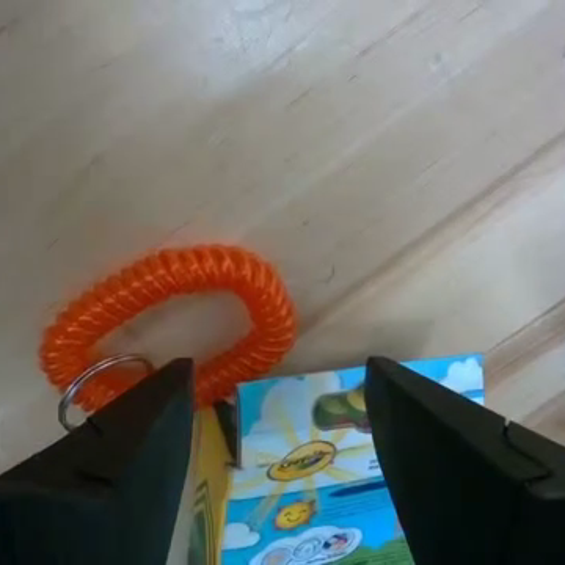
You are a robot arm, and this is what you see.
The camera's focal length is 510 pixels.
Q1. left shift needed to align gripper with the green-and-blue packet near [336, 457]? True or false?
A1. False

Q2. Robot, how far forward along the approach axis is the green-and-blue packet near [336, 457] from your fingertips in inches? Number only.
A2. 0.4

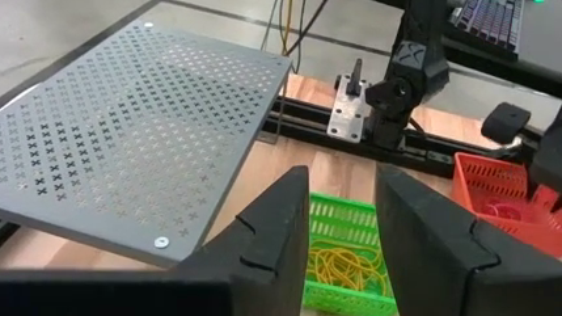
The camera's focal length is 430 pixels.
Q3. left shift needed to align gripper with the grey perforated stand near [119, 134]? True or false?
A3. True

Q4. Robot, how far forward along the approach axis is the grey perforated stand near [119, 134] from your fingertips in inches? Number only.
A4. 9.6

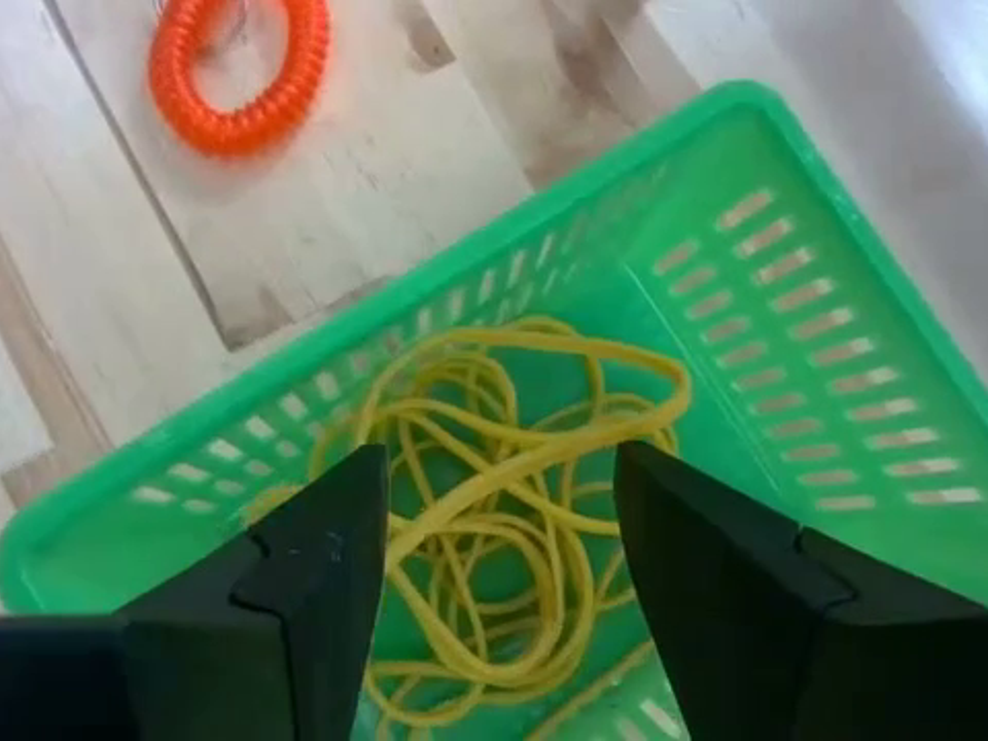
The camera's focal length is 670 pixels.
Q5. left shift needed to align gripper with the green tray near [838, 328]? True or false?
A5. False

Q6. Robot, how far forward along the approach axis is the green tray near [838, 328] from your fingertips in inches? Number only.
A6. 1.3

